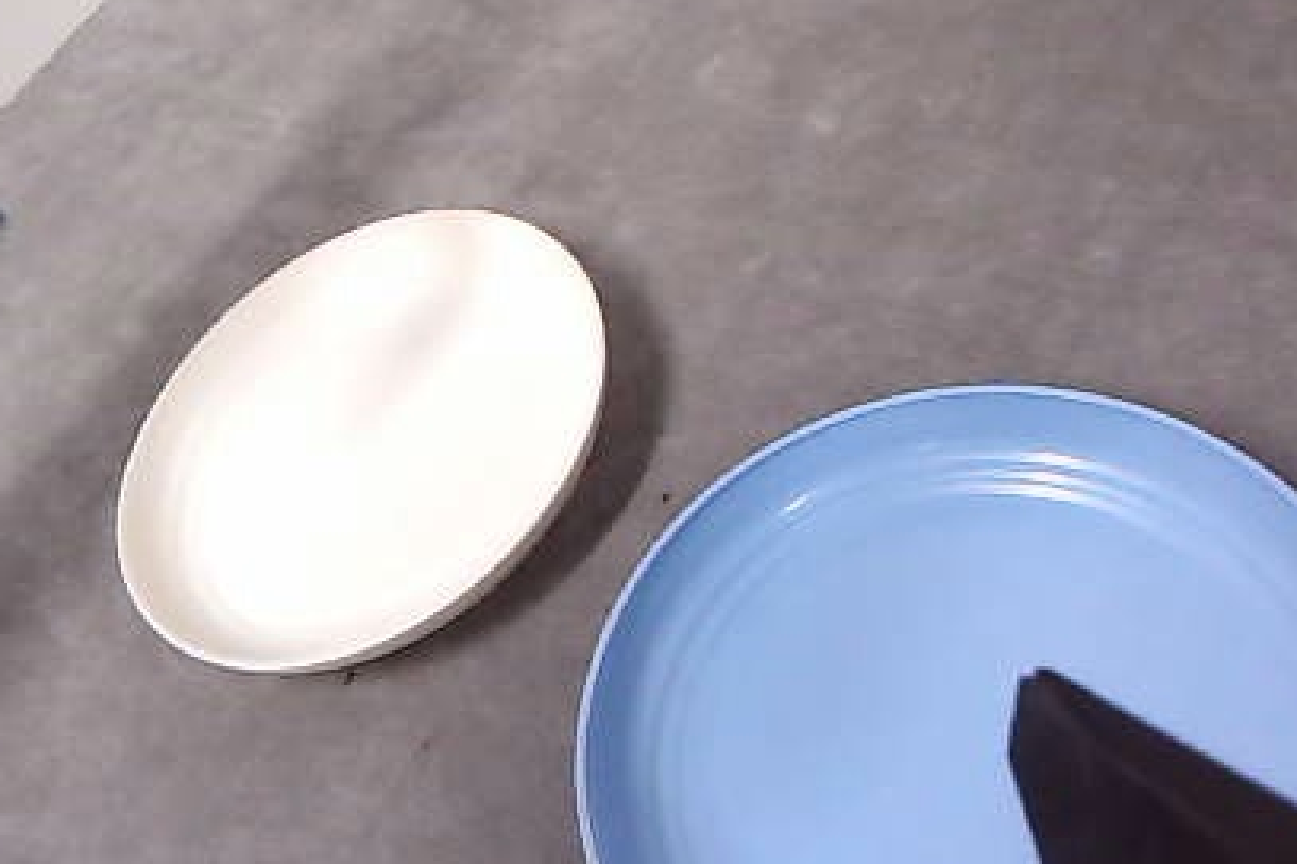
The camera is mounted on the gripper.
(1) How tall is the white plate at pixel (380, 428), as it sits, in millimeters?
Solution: Approximately 21 millimetres
